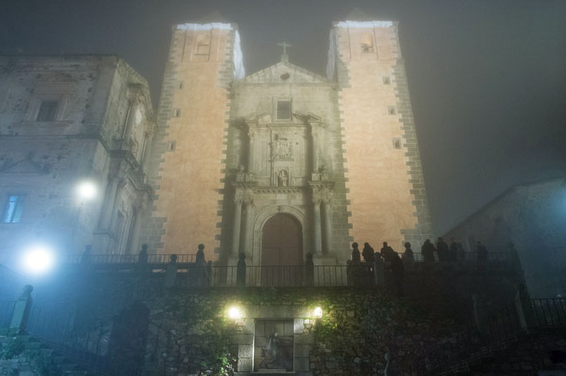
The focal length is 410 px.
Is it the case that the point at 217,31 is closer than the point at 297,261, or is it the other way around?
the point at 297,261

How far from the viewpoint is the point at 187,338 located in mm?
12989

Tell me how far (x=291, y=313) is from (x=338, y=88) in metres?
15.4

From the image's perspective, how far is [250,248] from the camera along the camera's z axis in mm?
19750

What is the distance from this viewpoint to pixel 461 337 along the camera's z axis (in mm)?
12902

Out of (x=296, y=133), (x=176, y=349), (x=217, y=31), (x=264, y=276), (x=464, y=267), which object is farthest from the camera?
(x=217, y=31)

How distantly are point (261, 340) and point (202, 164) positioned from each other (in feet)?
38.3

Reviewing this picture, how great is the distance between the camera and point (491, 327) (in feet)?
44.1

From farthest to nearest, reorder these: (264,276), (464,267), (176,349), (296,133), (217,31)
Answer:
(217,31), (296,133), (264,276), (464,267), (176,349)

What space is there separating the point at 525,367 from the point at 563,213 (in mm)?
16856

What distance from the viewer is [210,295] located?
13.7 m

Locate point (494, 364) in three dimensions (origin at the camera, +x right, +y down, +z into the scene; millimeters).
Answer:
(5666, 4729, 11002)

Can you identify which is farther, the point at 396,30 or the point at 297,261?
the point at 396,30

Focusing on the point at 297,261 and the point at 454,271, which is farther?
the point at 297,261

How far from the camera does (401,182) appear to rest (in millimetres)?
21720

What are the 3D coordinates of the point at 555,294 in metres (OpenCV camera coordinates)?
(14.94, 5.86, 22.46)

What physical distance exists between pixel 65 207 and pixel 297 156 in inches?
442

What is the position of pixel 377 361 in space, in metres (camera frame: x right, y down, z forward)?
(2.83, 5.21, 12.44)

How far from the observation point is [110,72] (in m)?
21.6

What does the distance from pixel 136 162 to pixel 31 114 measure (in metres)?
5.34

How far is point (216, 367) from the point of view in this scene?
494 inches

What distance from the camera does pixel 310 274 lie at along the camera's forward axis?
1774 cm

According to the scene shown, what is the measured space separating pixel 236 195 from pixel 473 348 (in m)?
12.5
